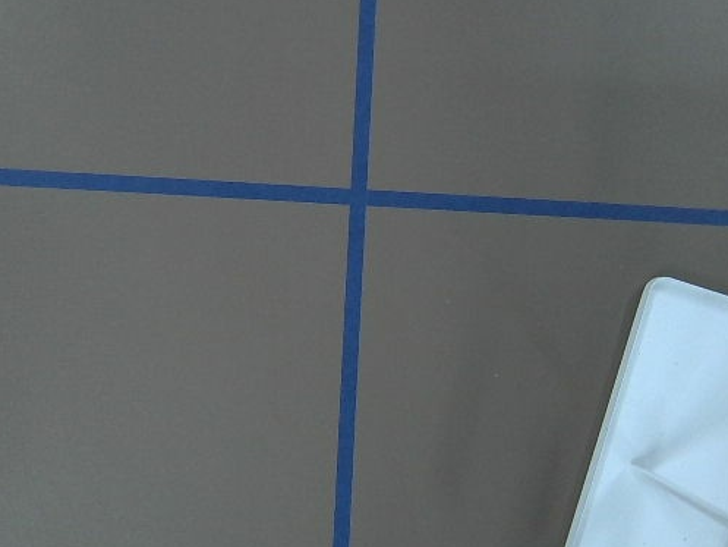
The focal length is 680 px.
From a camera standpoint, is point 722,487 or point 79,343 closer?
point 79,343

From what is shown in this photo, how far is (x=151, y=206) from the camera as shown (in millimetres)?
406

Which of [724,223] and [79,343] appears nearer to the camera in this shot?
[79,343]

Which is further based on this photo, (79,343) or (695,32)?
(695,32)

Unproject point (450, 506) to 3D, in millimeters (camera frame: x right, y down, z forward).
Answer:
(53, 145, 424)

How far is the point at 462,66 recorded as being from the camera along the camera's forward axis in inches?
16.60

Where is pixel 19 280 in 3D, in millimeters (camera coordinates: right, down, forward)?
(-205, 4, 399)

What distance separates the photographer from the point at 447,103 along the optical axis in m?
0.42

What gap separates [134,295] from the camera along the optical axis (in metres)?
0.41

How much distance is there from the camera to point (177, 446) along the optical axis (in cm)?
40.9

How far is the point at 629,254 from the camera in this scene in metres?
0.43

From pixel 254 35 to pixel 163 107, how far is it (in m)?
0.07

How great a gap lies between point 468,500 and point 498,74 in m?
0.26

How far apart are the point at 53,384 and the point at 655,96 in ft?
1.34

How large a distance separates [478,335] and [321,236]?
0.375 ft

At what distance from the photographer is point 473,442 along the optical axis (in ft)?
1.40

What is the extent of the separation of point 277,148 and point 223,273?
0.270 feet

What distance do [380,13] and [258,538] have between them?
1.078 feet

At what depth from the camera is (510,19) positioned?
0.42 m

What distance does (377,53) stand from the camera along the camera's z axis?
1.367 ft

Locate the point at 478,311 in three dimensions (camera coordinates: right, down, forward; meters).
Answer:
(0.071, 0.024, 0.424)
